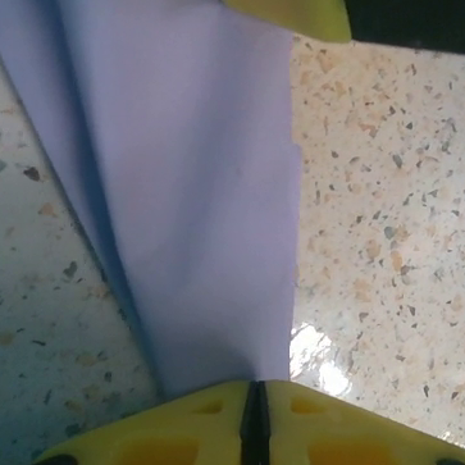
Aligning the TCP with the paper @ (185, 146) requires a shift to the left.
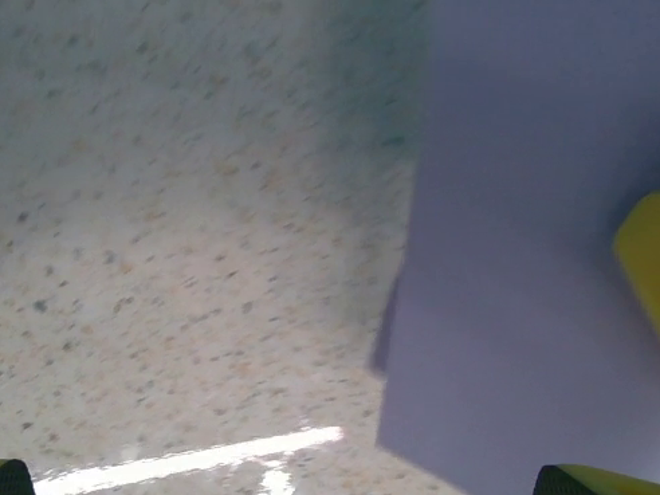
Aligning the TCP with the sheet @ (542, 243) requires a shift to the right.
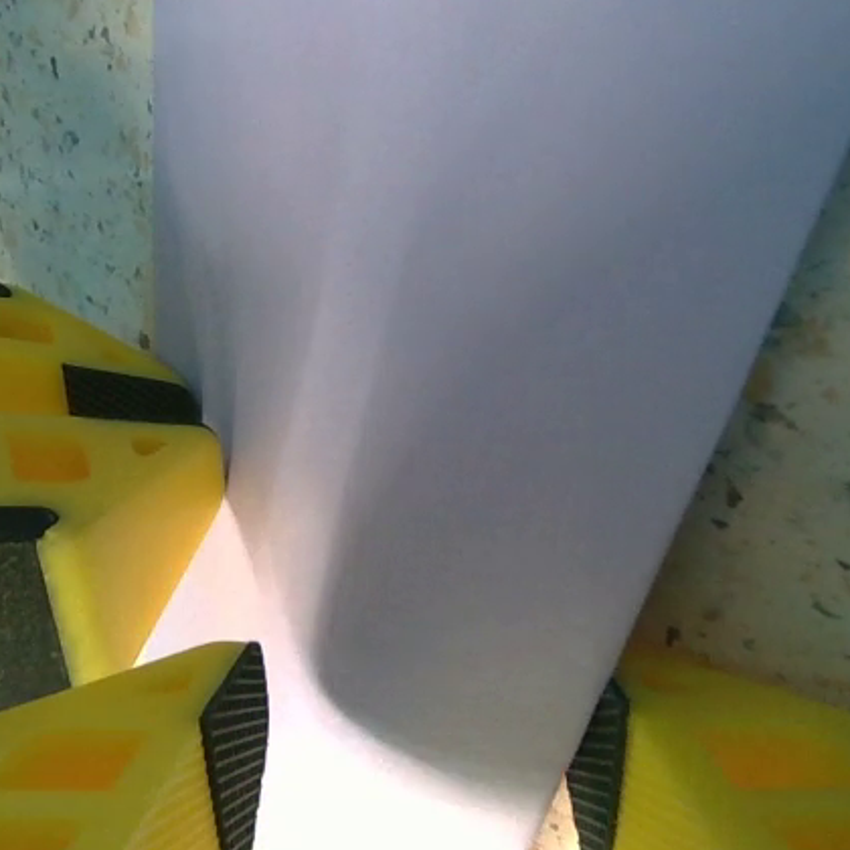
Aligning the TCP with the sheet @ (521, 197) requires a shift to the right.
